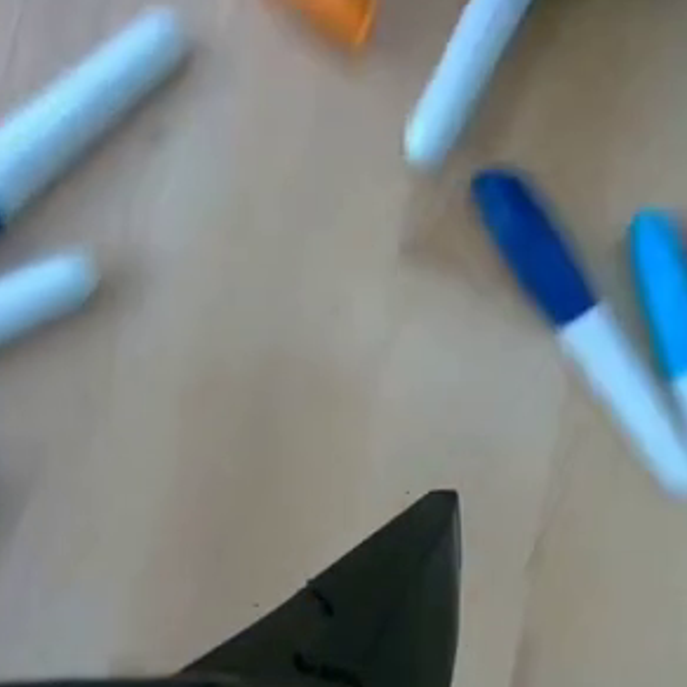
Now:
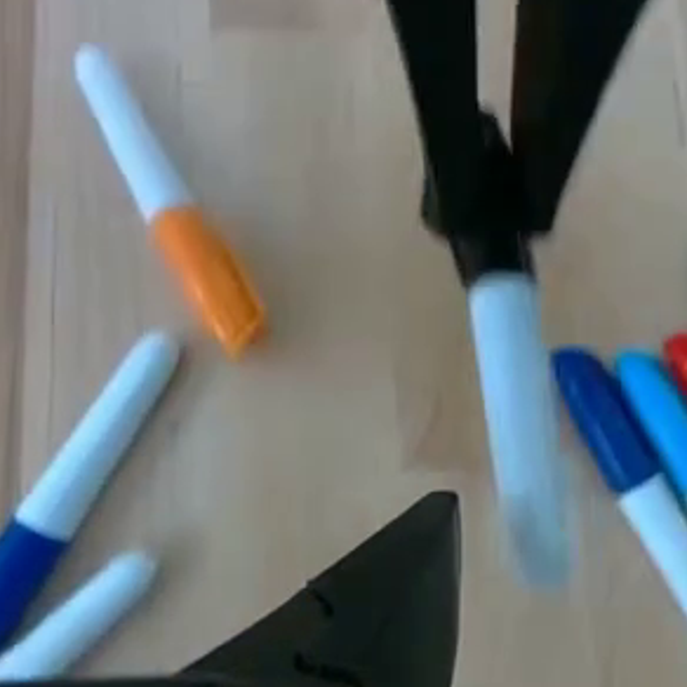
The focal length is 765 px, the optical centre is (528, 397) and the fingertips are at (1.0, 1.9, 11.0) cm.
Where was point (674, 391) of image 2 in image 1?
out of view
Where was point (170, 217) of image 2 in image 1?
out of view
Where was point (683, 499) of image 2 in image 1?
[667, 382]
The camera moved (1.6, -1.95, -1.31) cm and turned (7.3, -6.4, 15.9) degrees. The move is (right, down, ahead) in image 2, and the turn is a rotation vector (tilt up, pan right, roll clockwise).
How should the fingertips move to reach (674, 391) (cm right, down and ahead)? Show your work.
In image 1: out of view, so can't triangulate
Depth ≈ 19.4 cm
Right of the camera = (x − centre x) × depth / focal length = (674 − 528) × 19.4 / 765 = 3.7 cm
Down from the camera = (y − centre y) × depth / focal length = (391 − 397) × 19.4 / 765 = -0.2 cm
From the fingertips = (right, down, depth) − fingertips = (3.7, -0.2, 19.4) − (1.0, 1.9, 11.0) = (2.7, -2.1, 8.4) cm
Between the fingers? no
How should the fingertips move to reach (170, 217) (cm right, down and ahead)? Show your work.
In image 1: out of view, so can't triangulate
Depth ≈ 18.1 cm
Right of the camera = (x − centre x) × depth / focal length = (170 − 528) × 18.1 / 765 = -8.5 cm
Down from the camera = (y − centre y) × depth / focal length = (217 − 397) × 18.1 / 765 = -4.3 cm
From the fingertips = (right, down, depth) − fingertips = (-8.5, -4.3, 18.1) − (1.0, 1.9, 11.0) = (-9.5, -6.2, 7.1) cm
Between the fingers? no
